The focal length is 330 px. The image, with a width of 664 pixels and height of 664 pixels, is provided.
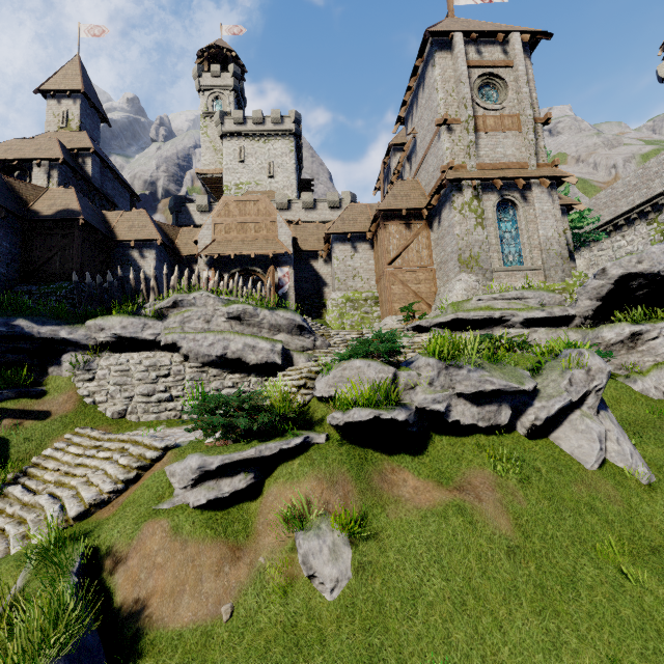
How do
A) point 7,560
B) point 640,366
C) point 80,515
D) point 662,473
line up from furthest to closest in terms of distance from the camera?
point 640,366, point 662,473, point 80,515, point 7,560

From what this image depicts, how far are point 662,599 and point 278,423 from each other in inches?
292

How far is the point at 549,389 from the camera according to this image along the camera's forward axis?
27.5 ft

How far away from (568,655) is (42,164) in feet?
110

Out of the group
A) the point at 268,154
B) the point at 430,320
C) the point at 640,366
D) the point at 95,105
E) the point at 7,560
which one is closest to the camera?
the point at 7,560

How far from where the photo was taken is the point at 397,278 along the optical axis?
65.5 ft

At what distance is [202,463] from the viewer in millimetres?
6637

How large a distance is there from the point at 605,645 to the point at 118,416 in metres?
14.2

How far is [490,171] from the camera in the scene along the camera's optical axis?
17.9 meters

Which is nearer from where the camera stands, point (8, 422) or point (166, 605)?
point (166, 605)

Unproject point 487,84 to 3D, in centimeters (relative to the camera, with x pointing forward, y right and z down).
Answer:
(1919, 896, -1430)

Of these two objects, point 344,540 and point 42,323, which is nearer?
point 344,540

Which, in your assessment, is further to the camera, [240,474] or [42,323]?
[42,323]

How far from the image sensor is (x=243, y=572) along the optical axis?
5.95m

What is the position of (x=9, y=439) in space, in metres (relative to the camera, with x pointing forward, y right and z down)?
(10.73, -10.41, 3.47)

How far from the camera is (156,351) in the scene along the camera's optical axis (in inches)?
540

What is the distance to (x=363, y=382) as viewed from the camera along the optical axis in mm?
7938

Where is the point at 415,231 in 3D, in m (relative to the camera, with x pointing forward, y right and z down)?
(20.45, 5.15, -6.17)

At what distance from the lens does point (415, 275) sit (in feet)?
65.9

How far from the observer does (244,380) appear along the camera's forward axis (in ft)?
45.2

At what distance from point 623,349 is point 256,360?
45.2ft

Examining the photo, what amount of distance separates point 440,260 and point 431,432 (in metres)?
13.5

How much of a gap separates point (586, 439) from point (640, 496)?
54.0 inches
